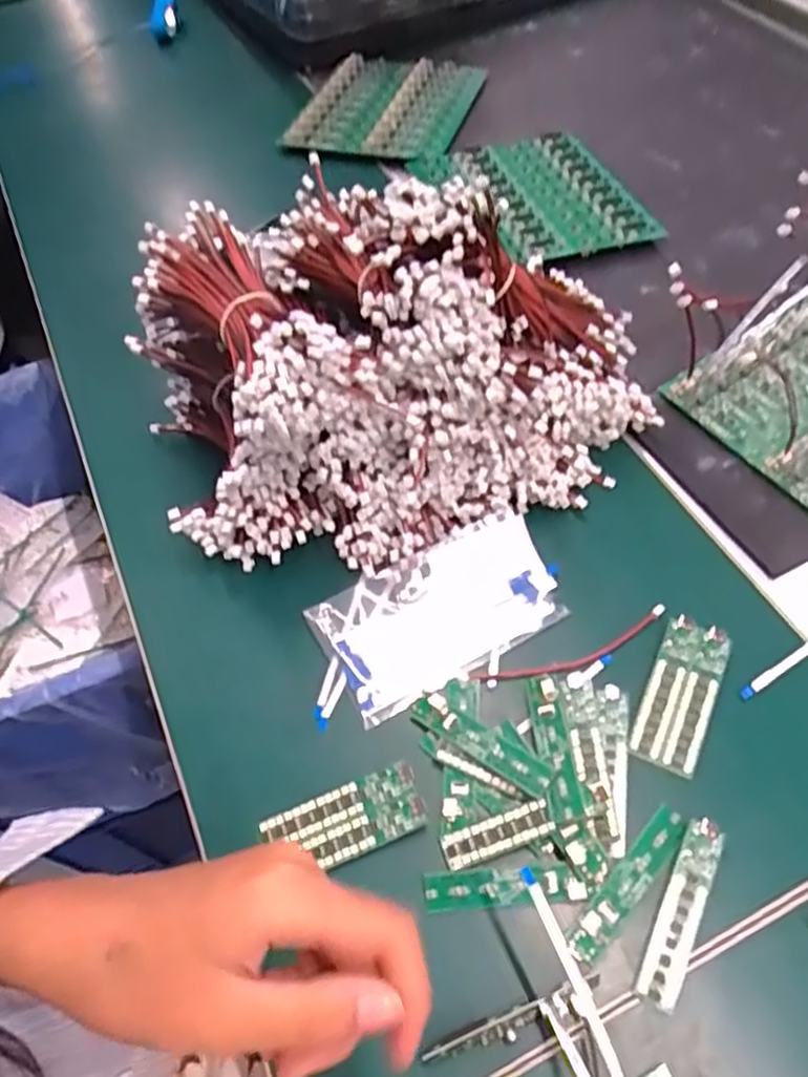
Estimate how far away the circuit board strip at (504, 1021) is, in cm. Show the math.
Endpoints: (419, 1058), (598, 985)
True size ≈ 8.3 cm
Apparent size = √((598 - 419)² + (1058 - 985)²) = 193 px
Focal length ≈ 720 px
Distance from the camera = focal length · true size / apparent size = 720 · 8.3 / 193 = 31.0 cm
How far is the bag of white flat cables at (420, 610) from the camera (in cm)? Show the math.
Endpoints: (319, 704), (553, 579)
True size ≈ 15.8 cm
Apparent size = √((553 - 319)² + (704 - 579)²) = 265 px
Distance from the camera = focal length · true size / apparent size = 720 · 15.8 / 265 = 42.9 cm
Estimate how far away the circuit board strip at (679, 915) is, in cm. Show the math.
Endpoints: (709, 819), (653, 1003)
True size ≈ 9.0 cm
Apparent size = √((709 - 653)² + (1003 - 819)²) = 192 px
Distance from the camera = focal length · true size / apparent size = 720 · 9.0 / 192 = 33.8 cm
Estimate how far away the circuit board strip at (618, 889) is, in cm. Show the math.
Endpoints: (678, 813), (575, 959)
True size ≈ 8.5 cm
Apparent size = √((678 - 575)² + (959 - 813)²) = 179 px
Distance from the camera = focal length · true size / apparent size = 720 · 8.5 / 179 = 34.2 cm
